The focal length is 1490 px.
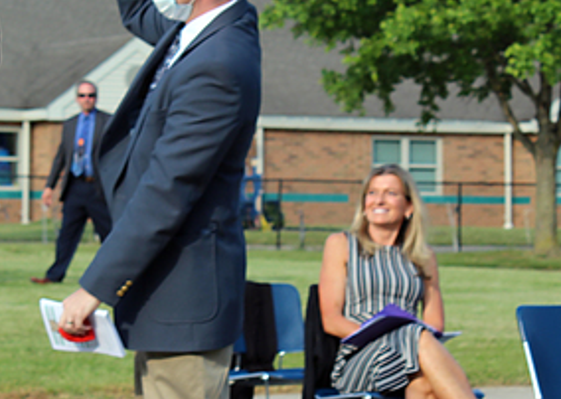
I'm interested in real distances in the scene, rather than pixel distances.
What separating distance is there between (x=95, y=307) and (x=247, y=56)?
0.88m

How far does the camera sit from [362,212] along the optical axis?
23.4ft

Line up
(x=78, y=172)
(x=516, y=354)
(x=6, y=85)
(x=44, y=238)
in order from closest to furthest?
(x=516, y=354), (x=78, y=172), (x=44, y=238), (x=6, y=85)

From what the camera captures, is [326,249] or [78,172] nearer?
[326,249]

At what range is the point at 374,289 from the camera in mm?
7025

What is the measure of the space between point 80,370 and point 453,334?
4474mm

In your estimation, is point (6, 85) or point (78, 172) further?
point (6, 85)

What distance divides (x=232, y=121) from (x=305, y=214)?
34092 mm

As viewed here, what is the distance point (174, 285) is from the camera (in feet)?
14.5

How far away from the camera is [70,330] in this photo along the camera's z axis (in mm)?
4357

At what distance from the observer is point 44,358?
11.3 m

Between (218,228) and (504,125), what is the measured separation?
38745 millimetres

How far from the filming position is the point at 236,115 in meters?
4.40

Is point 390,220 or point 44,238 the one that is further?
point 44,238

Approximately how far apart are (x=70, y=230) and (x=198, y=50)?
35.9ft

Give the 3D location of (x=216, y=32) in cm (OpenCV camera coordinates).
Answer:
(-19, -50, 447)

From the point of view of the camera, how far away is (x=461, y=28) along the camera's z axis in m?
26.1

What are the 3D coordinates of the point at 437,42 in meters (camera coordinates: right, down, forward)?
(2.76, -2.76, 26.48)

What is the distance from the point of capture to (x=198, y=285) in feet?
14.5

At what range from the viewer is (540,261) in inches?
948

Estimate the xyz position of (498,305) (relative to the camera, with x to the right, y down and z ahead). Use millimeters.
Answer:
(2371, 1152, 16358)

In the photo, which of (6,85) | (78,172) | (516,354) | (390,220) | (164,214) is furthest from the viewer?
(6,85)

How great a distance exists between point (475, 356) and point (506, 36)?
16.0m
